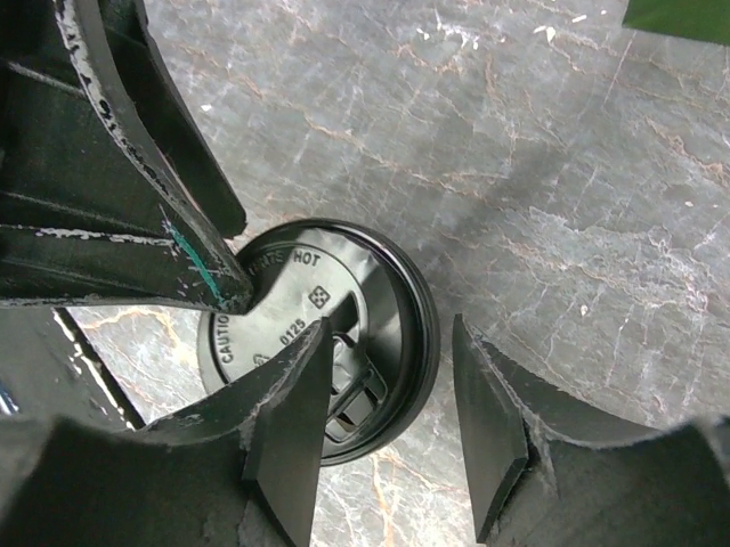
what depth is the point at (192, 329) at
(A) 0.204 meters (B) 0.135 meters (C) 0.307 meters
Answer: C
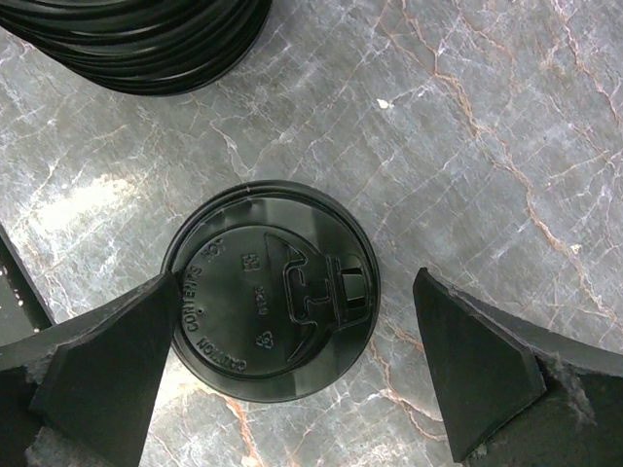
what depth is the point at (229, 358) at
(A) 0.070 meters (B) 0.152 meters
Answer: B
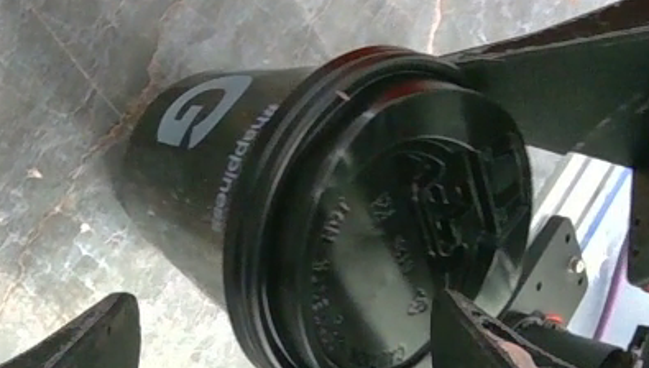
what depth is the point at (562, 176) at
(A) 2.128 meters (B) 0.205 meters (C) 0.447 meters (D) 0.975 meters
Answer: C
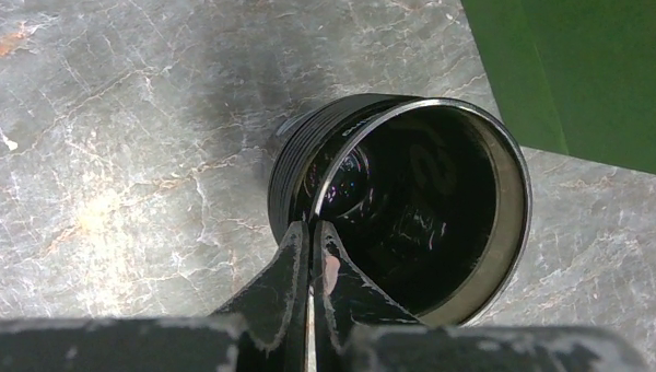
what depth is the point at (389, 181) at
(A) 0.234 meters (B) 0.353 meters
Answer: A
